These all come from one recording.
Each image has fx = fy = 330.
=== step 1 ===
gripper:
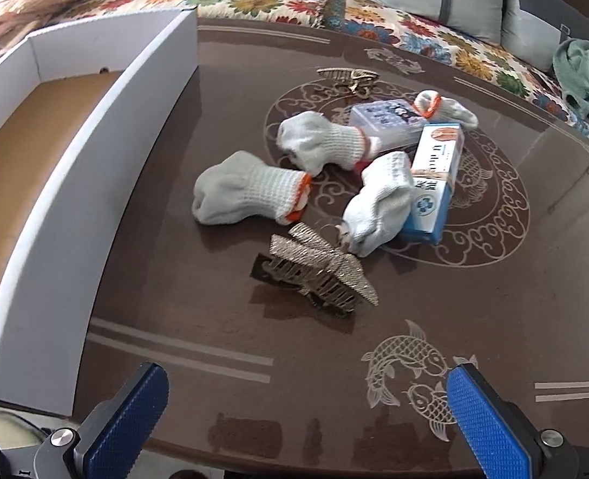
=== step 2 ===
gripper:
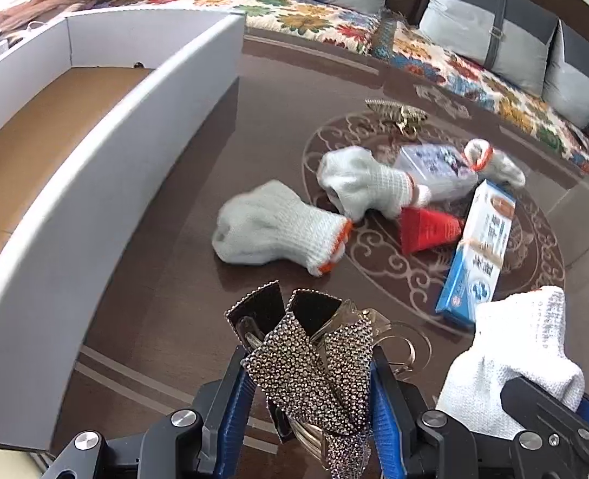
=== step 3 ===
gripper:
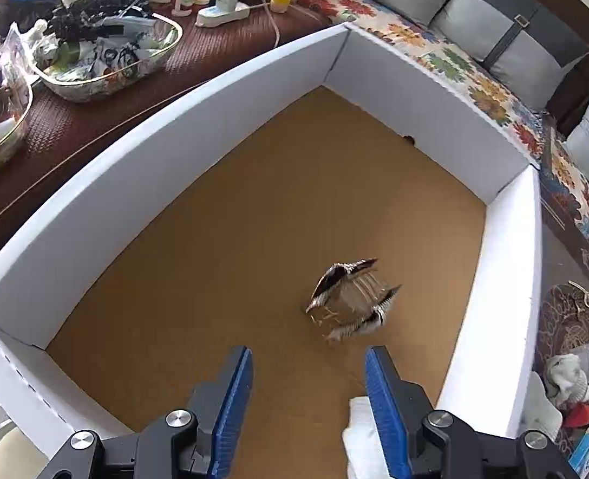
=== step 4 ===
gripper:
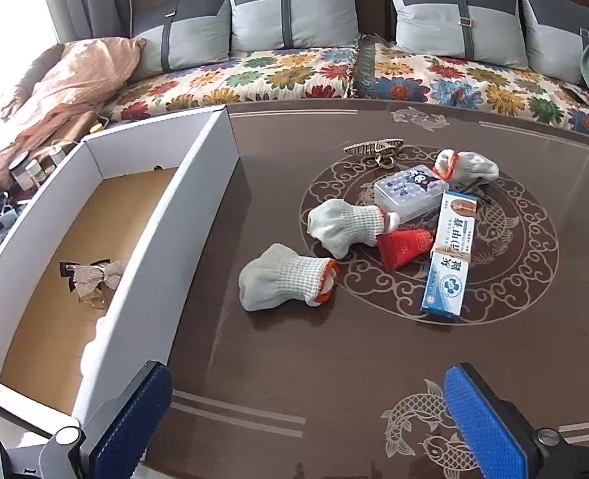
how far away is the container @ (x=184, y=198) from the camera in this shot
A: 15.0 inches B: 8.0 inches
A: 15.0 inches
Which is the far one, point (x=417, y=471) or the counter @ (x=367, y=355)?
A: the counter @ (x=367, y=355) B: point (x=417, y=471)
A: the counter @ (x=367, y=355)
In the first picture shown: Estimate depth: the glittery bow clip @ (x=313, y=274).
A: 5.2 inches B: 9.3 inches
B: 9.3 inches
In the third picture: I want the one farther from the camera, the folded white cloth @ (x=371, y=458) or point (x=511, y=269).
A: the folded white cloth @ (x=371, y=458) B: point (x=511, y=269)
B: point (x=511, y=269)
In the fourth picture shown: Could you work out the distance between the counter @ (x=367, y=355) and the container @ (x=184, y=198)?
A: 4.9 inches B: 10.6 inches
B: 10.6 inches
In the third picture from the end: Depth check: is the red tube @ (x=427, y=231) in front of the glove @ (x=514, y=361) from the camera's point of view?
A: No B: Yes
A: No
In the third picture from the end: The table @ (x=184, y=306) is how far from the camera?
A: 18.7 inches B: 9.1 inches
B: 9.1 inches
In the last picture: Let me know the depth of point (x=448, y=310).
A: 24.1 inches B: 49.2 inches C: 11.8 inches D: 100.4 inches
C: 11.8 inches
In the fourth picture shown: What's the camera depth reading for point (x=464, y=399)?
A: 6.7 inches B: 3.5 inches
B: 3.5 inches
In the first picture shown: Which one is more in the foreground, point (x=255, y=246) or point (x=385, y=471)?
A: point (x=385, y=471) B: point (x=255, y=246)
A: point (x=385, y=471)
